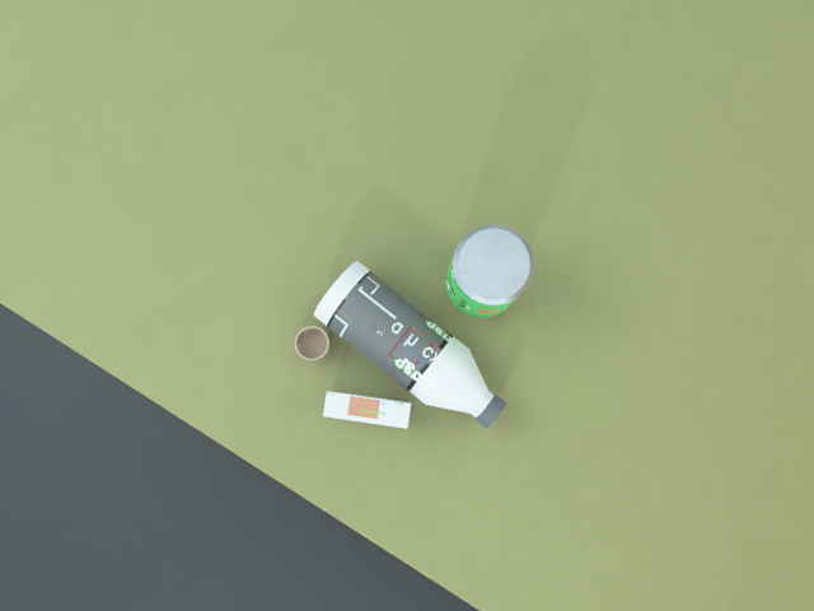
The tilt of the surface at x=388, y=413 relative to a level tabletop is 0 degrees.
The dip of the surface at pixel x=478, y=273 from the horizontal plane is 0 degrees.
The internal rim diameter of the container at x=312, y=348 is 2.8 centimeters.
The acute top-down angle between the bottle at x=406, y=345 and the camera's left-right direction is 38 degrees.
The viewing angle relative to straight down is 6 degrees.
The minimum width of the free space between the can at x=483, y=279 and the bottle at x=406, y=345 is 2.5 centimeters.
